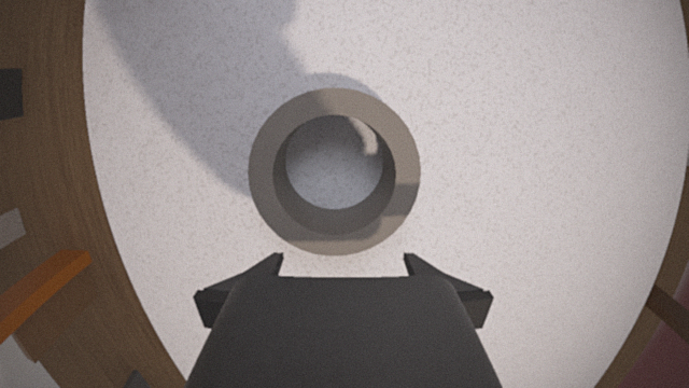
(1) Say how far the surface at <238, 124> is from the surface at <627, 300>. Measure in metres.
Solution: 0.665 m.
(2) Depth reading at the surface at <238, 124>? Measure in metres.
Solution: 0.204 m.
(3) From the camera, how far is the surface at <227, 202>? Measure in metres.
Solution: 0.222 m.
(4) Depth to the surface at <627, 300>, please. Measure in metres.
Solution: 0.305 m.
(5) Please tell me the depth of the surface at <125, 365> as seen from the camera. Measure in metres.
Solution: 1.501 m.
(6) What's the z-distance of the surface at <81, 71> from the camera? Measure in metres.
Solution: 0.883 m.
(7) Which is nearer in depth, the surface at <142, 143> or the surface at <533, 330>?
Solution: The surface at <142, 143>.
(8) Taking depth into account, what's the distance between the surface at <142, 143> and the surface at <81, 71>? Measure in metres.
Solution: 1.461 m.
